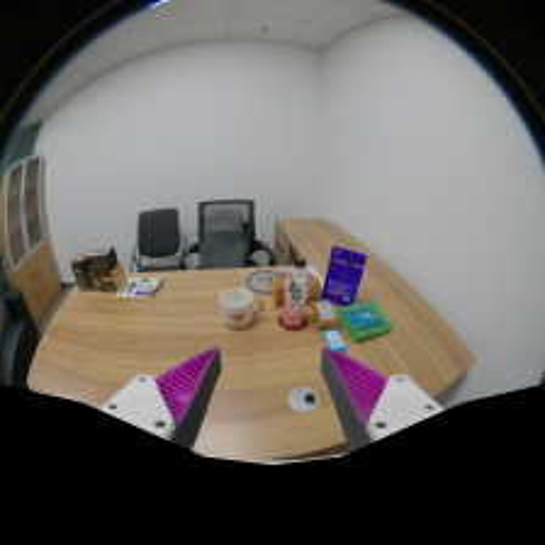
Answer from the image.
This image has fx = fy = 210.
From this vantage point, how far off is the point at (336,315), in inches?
~25.3 inches
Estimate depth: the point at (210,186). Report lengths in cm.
~168.0 centimeters
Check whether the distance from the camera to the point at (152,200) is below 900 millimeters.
no
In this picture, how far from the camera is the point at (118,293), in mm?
~681 millimeters
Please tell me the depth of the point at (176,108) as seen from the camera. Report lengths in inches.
~49.5 inches
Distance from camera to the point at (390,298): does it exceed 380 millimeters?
yes
